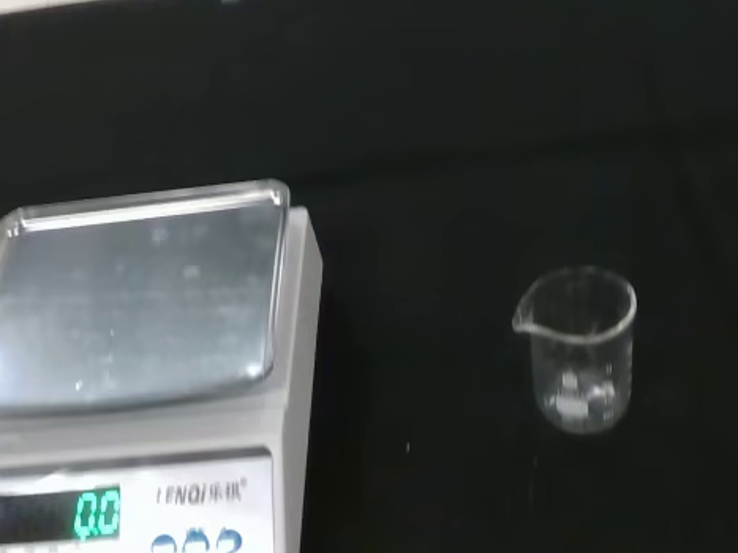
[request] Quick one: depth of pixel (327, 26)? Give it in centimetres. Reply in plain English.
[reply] Along the camera's viewing axis, pixel (327, 26) is 86.2 centimetres out.
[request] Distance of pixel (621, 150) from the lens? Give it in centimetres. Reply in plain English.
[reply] From the lens, pixel (621, 150) is about 67.4 centimetres away.
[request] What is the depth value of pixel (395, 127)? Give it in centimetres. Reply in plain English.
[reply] Along the camera's viewing axis, pixel (395, 127) is 73.4 centimetres out.
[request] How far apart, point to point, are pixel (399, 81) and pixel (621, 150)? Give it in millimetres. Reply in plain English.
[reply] Straight-line distance, pixel (399, 81) to pixel (621, 150): 198 millimetres.
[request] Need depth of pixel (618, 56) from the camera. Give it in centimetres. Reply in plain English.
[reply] The camera is separated from pixel (618, 56) by 75.7 centimetres.
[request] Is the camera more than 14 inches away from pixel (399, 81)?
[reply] yes
